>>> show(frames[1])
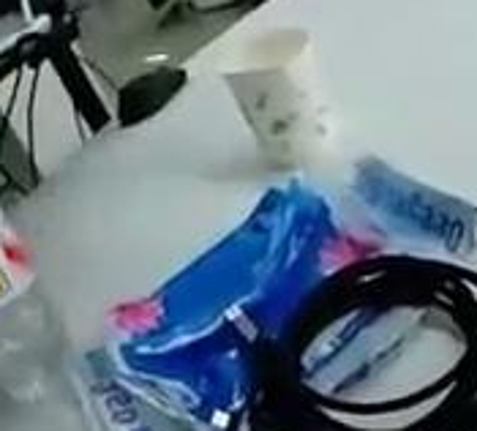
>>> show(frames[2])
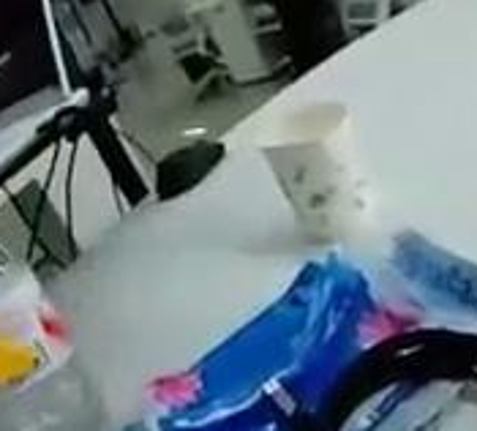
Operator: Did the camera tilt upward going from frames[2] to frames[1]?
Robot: No
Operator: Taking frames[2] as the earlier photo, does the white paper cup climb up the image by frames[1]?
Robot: Yes
